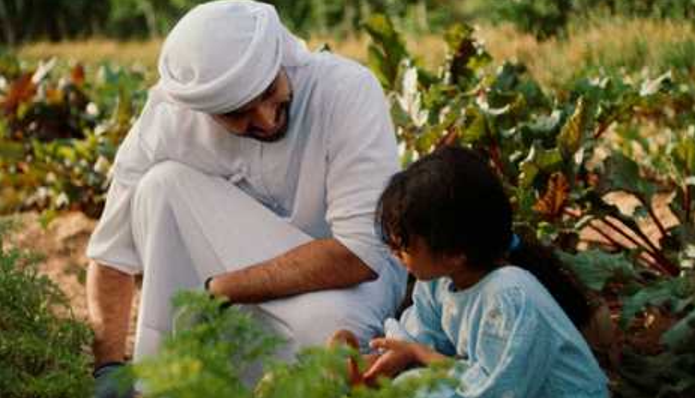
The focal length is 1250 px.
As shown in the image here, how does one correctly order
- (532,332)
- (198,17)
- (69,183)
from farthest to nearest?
1. (69,183)
2. (198,17)
3. (532,332)

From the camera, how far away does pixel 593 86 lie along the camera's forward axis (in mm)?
3928

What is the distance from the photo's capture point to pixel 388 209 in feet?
8.47

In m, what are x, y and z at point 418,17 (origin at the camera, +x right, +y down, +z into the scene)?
(0.70, -1.81, 12.38)

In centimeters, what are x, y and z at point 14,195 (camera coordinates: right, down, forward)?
(-168, -1, 625)

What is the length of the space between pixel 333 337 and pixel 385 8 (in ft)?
34.7

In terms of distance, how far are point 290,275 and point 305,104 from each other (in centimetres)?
45

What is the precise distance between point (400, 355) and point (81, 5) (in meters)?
15.3

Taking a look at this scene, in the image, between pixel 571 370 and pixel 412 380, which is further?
pixel 571 370

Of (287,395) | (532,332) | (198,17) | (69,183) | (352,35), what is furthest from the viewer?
(352,35)

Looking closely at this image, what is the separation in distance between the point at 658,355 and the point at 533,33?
6.89 m

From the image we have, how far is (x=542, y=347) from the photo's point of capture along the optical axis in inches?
98.7

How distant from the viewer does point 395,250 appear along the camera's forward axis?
8.59 ft

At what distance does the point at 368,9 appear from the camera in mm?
13262

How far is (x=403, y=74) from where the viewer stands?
448 centimetres

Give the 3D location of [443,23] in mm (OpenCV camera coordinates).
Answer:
(943, -1724, 12226)

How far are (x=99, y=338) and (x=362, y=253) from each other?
0.78 metres

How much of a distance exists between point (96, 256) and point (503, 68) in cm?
177

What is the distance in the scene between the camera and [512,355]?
8.13 ft

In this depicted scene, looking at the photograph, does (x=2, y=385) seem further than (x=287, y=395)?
Yes

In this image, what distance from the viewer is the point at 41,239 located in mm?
5794

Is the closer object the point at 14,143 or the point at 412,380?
the point at 412,380

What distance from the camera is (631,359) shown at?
3.23 m
